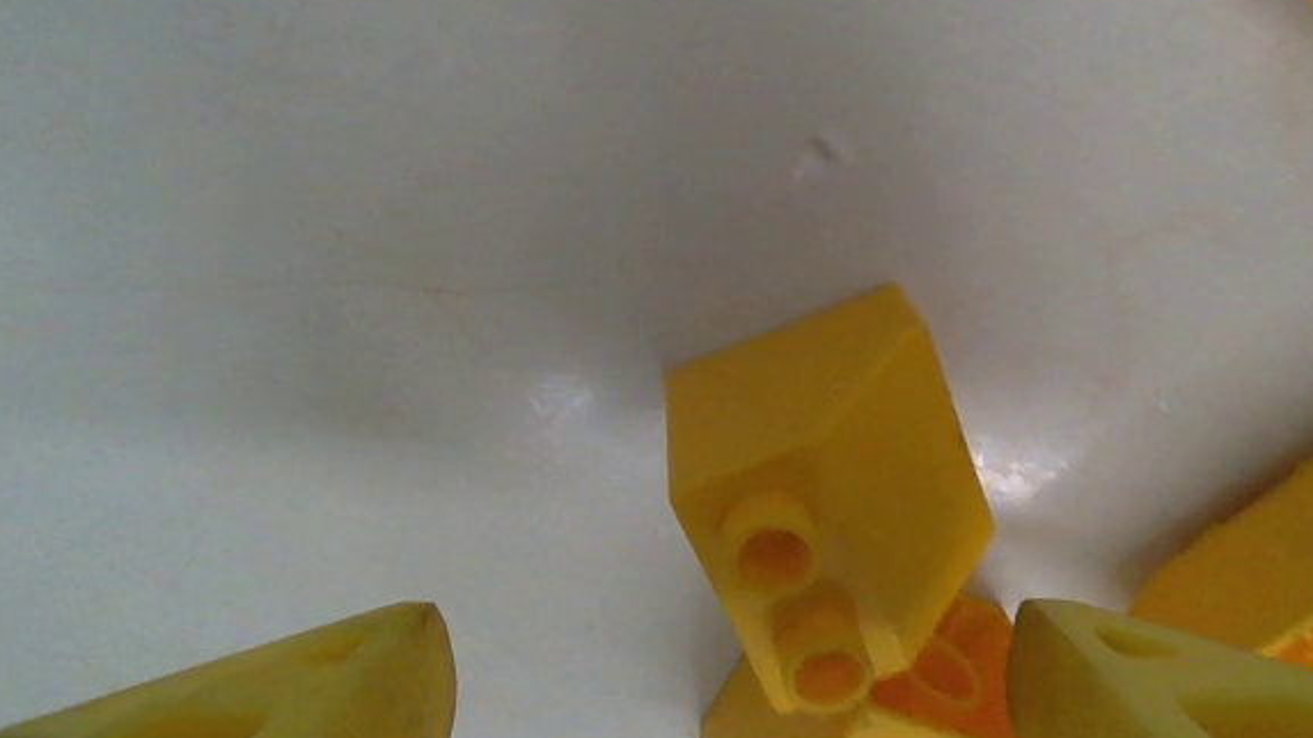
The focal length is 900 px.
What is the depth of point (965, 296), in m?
0.11
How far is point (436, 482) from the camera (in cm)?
11.8
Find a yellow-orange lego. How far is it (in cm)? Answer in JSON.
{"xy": [828, 496], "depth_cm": 9.0}
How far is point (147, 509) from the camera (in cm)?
11.7
